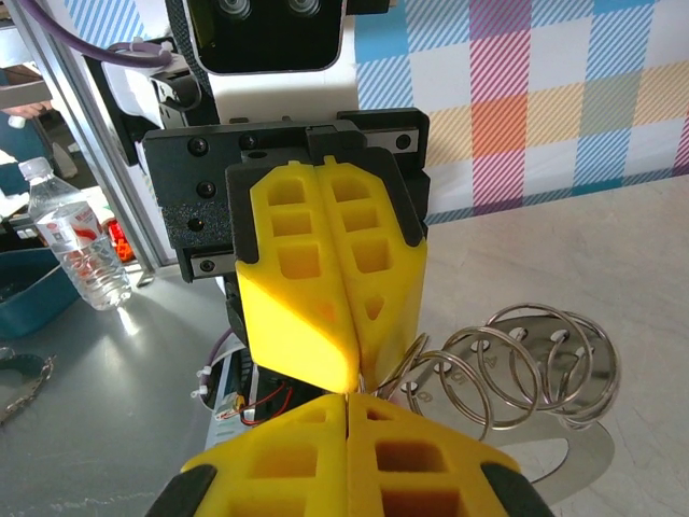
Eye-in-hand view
- Please report the distance between the lens and the surface at (525, 29). Answer in millimeters.
- about 592 millimeters
- Straight-line distance, the surface at (267, 460) to the surface at (335, 430) in millimeters?
- about 13 millimeters
- Which is nearer in depth, the surface at (204, 408) or the surface at (335, 430)?
- the surface at (335, 430)
